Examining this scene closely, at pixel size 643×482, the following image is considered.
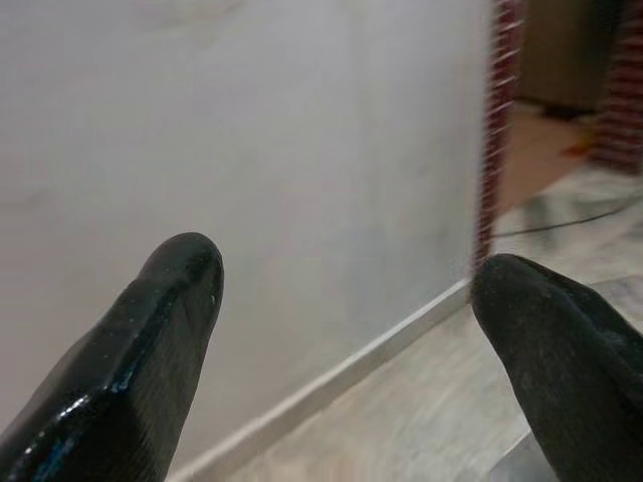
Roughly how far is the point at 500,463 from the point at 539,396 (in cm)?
89.4

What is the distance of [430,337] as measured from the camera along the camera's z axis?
3.472ft

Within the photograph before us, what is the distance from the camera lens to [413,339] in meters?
1.05

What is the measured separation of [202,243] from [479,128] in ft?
2.90

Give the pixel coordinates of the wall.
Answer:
(301,151)

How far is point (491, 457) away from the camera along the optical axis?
81.6 centimetres

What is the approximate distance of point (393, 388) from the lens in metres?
0.96

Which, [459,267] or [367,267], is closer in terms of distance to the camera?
[367,267]

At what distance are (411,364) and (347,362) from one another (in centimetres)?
17.6

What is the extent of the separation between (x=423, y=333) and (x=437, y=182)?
41.9 cm

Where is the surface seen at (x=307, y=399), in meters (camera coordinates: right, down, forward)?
(-0.032, 0.349, 0.903)

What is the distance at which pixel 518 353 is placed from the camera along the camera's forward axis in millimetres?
84

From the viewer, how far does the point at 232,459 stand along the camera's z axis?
0.84 m

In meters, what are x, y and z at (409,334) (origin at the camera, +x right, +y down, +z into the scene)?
(0.220, 0.236, 1.030)

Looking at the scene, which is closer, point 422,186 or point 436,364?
point 422,186

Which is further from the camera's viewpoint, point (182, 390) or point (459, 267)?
point (459, 267)

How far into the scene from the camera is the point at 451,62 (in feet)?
2.54

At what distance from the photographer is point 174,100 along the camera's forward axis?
1.668 feet
